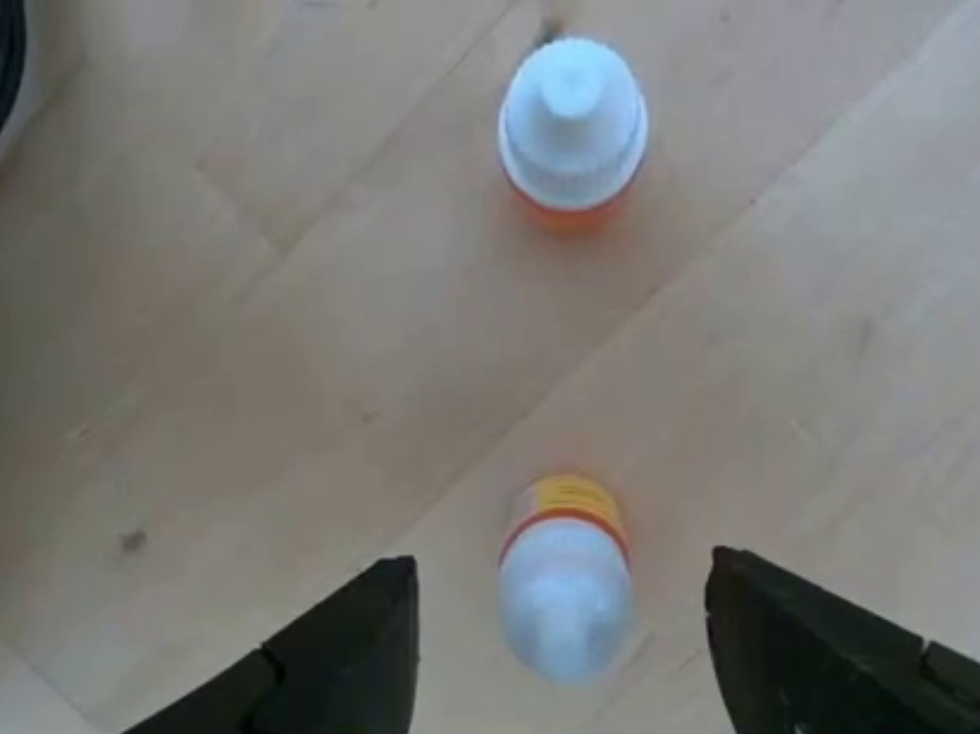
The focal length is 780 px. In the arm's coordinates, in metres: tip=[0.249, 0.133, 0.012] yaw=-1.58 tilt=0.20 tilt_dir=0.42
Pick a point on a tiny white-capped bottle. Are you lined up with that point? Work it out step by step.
Tiny white-capped bottle: at (566, 587)
Where the gripper would land: (557, 572)
Offset right in the picture ~ 0.001 m
Offset up in the picture ~ 0.002 m
Picture right, in the arm's axes = (cos(yaw), sin(yaw)) = (cos(-1.58), sin(-1.58)) = (-0.009, -1.000)
Picture up, in the arm's axes = (-sin(yaw), cos(yaw)) = (1.000, -0.009)
Move = offset right * picture right + offset up * picture up = 0.001 * (-0.009, -1.000) + 0.002 * (1.000, -0.009) = (0.002, -0.001) m
New position = tip + move = (0.249, 0.133) + (0.002, -0.001) = (0.251, 0.132) m
Length of the move = sqrt(0.002**2 + (-0.001)**2) = 0.002 m
Lined up (within 0.02 m)? 0.002 < 0.02, so yes
